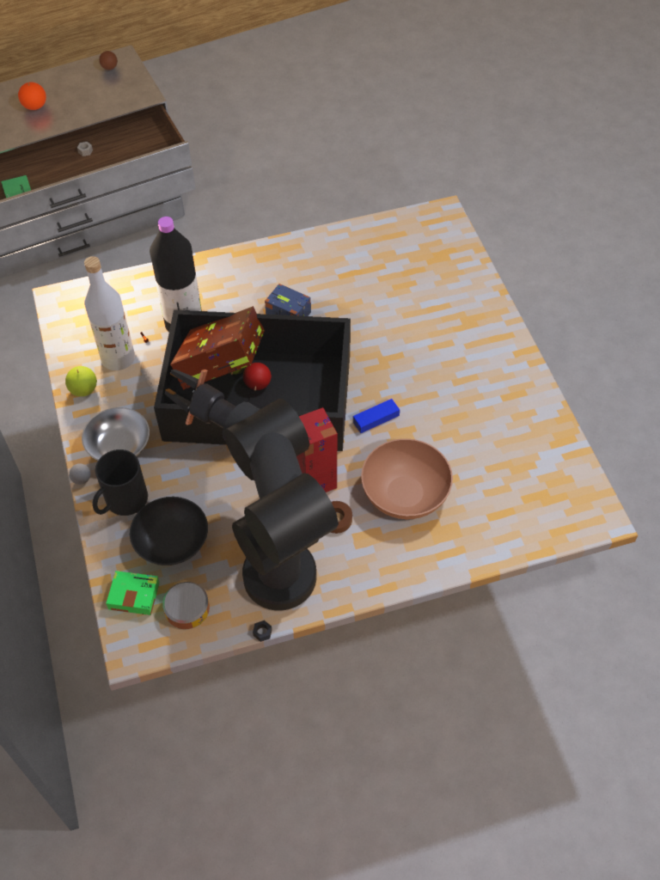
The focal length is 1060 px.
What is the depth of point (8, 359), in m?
3.273
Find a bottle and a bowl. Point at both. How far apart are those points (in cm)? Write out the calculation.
Bottle: at (174, 271), depth: about 220.0 cm
Bowl: at (115, 432), depth: about 222.5 cm
Offset across the image: about 35.9 cm
Depth offset = 222.5 - 220.0 = 2.5 cm
Total distance = sqrt(offset across the image^2 + depth offset^2) = sqrt(35.9^2 + 2.5^2) = 36.0 cm
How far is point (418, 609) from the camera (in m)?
2.790
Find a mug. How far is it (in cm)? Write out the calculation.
Position in the image: (116, 473)
Opposite edges: (119, 514), (122, 449)
Size in pixels = sqrt((122 - 119)^2 + (514 - 449)^2) = 65 px
True size: about 12.9 cm
Depth = focal length * true size / size in pixels = 1060 * 12.9 / 65 = 210.4 cm
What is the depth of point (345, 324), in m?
2.237
